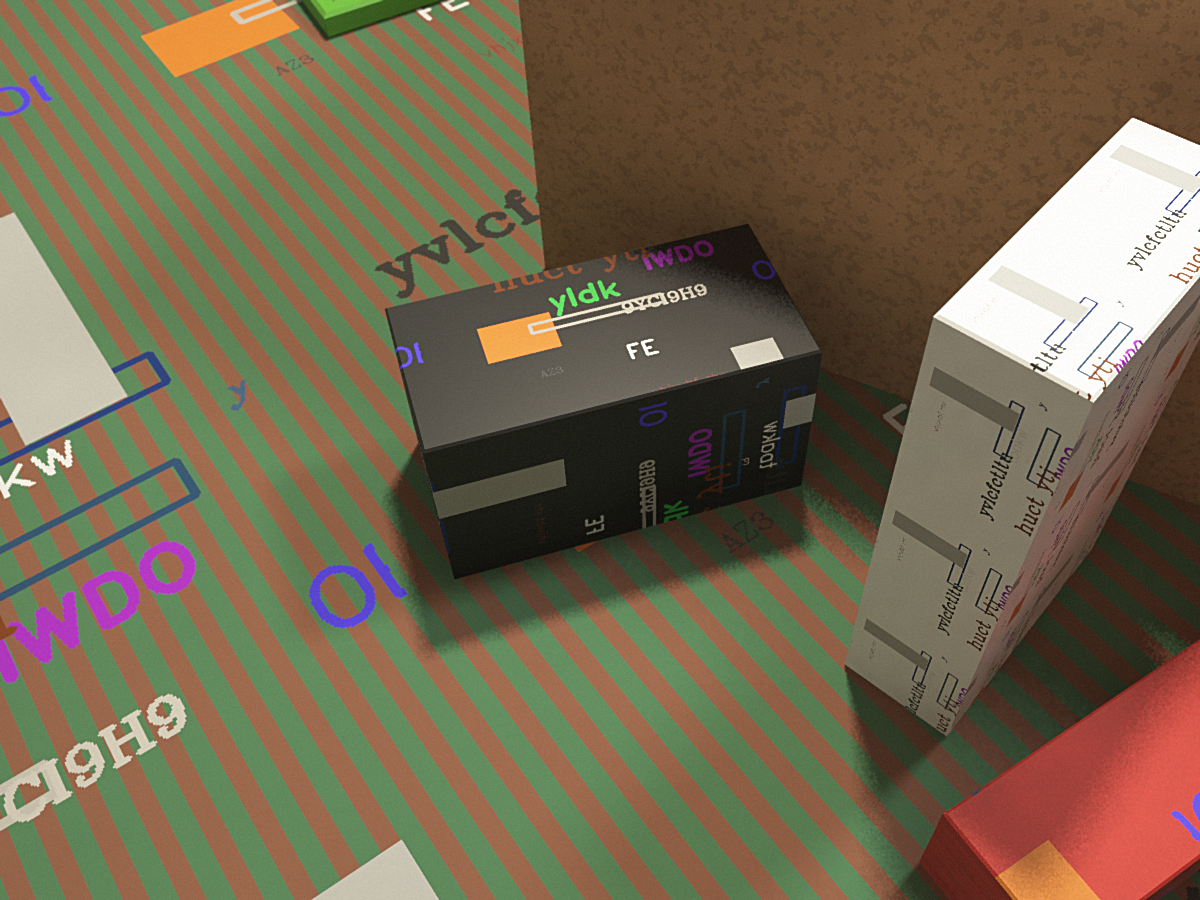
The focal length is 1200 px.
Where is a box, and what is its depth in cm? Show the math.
Pixel: (606, 396)
Edges: (419, 444), (814, 339)
Apparent size = √((814 - 419)² + (444 - 339)²) = 409 px
Actual size ≈ 12.6 cm
Distance = focal length × actual size / apparent size = 1200 × 12.6 / 409 = 37.0 cm
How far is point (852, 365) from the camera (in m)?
0.452
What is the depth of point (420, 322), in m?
0.385
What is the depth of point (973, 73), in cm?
34.2
